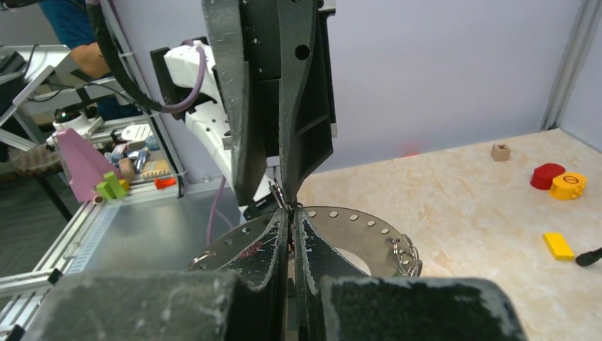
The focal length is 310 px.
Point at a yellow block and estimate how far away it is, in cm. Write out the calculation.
Position in the image: (561, 251)
Endpoints: (550, 232), (566, 259)
Apparent span = √((566 − 550)² + (259 − 232)²) = 31 px
Real span ≈ 5.0 cm
Depth = focal length × real span / apparent span = 310 × 5.0 / 31 = 50.0 cm
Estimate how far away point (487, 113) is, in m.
0.815
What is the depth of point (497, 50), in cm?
72.0
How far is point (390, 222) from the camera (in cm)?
62.8
